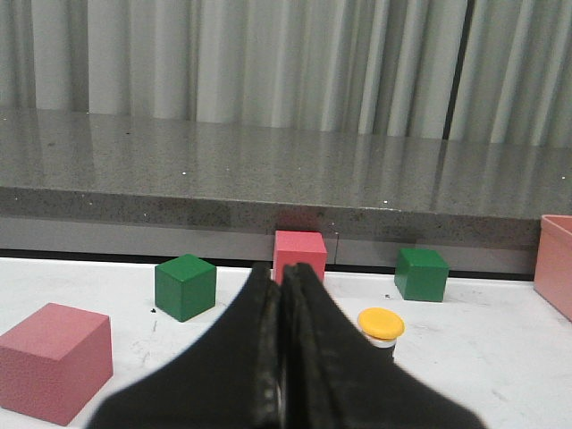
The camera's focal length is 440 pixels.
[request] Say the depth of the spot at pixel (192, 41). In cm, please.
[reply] 113.8 cm
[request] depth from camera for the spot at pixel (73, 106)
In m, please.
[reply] 1.155 m
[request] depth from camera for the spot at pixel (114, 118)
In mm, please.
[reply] 1076 mm
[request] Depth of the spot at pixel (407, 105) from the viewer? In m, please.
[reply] 1.187 m
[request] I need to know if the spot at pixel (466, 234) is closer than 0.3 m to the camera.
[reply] no
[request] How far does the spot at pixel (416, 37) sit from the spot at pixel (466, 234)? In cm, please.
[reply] 70.7 cm
